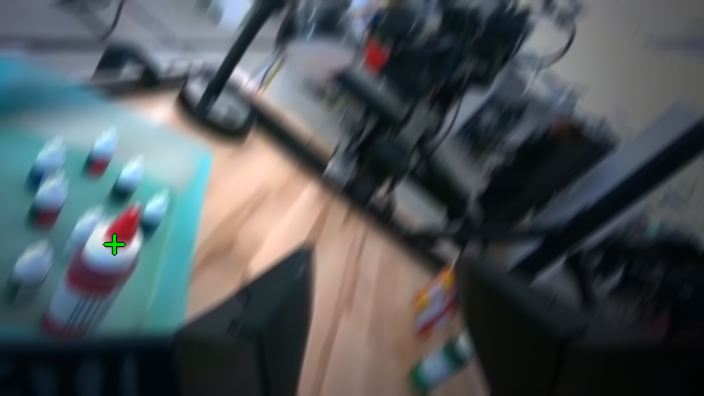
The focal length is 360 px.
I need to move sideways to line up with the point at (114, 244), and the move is 15.4 centimetres to the left.
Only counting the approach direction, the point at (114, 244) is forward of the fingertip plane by 9.3 centimetres.
